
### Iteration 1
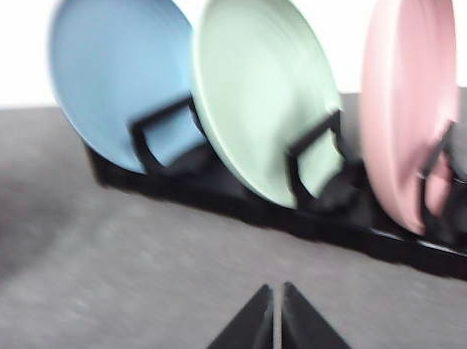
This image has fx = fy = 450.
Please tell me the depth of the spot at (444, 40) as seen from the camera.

approximately 37.7 cm

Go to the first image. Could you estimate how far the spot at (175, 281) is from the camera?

approximately 34.7 cm

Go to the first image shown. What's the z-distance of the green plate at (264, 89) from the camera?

approximately 41.6 cm


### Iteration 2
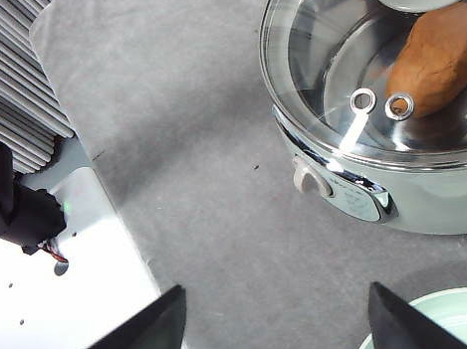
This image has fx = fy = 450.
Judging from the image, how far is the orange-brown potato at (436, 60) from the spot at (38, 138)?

approximately 164.5 cm

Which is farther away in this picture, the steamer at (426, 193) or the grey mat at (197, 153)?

the grey mat

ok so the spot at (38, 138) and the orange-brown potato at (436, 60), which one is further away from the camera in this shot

the spot at (38, 138)

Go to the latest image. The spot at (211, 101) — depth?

approximately 52.1 cm

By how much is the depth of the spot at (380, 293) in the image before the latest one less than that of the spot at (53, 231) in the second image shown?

22.2 cm

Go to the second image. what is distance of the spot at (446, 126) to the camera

approximately 36.0 cm

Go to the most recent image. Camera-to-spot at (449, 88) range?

approximately 31.5 cm

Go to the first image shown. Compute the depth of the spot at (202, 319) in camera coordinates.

approximately 30.7 cm

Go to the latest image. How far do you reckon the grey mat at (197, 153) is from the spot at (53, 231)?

approximately 18.7 cm

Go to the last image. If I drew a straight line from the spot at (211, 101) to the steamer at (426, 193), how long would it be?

approximately 30.5 cm

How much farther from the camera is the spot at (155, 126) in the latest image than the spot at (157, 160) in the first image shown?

7.5 cm

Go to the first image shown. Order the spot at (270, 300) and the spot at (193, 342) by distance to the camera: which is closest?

the spot at (270, 300)

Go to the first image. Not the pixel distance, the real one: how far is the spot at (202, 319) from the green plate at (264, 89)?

approximately 21.4 cm

